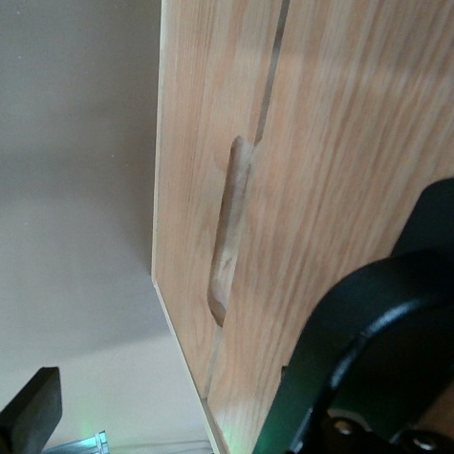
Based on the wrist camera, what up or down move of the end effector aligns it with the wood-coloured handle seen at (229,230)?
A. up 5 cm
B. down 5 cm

A.

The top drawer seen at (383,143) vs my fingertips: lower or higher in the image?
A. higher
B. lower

A.

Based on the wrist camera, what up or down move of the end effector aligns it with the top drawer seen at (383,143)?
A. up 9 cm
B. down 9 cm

A.

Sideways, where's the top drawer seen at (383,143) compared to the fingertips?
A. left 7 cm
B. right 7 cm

B.

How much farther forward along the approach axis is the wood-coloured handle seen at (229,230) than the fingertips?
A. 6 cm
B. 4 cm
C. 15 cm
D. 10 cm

A.

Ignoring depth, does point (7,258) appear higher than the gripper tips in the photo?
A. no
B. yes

B.

